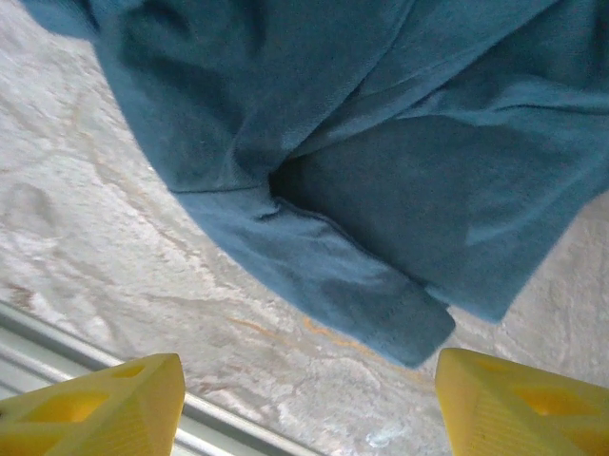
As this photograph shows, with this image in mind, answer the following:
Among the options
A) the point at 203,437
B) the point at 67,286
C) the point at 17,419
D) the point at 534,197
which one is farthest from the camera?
the point at 203,437

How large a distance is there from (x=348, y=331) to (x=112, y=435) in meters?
0.091

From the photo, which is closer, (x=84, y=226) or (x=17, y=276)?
(x=84, y=226)

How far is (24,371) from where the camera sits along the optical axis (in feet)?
0.812

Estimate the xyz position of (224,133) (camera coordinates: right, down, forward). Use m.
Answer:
(-0.027, -0.031, 0.122)

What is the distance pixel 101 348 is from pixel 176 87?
17.1cm

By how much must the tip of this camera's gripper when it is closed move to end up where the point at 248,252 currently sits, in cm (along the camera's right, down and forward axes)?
(-2.2, -2.7, 4.3)

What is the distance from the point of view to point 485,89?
0.112 m

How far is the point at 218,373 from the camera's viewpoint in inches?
8.05

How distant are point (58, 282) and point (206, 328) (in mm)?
88

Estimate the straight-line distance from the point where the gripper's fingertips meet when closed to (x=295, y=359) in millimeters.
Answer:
99

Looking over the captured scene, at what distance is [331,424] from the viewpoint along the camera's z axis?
7.92 inches

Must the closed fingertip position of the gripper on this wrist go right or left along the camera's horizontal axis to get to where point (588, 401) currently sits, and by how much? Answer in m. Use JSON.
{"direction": "right", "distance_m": 0.049}

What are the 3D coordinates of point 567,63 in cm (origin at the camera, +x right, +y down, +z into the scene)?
(7.3, -4.6, 10.2)

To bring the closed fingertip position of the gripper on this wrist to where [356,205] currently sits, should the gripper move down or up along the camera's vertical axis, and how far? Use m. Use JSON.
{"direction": "up", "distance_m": 0.044}

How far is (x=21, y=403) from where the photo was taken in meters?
0.067

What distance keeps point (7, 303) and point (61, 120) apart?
13.2 cm

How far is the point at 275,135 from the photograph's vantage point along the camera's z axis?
0.116 metres

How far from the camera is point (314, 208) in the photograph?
134 millimetres

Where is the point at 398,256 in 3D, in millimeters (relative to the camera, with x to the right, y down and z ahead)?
(33, 10, 133)

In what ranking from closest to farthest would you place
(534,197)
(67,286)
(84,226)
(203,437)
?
(534,197)
(84,226)
(67,286)
(203,437)

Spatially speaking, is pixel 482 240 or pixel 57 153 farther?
pixel 57 153

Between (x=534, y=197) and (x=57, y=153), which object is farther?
(x=57, y=153)

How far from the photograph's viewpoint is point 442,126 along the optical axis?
124 mm

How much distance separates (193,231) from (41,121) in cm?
8.3

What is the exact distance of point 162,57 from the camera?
0.121m

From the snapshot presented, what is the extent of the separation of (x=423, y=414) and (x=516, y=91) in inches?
6.05
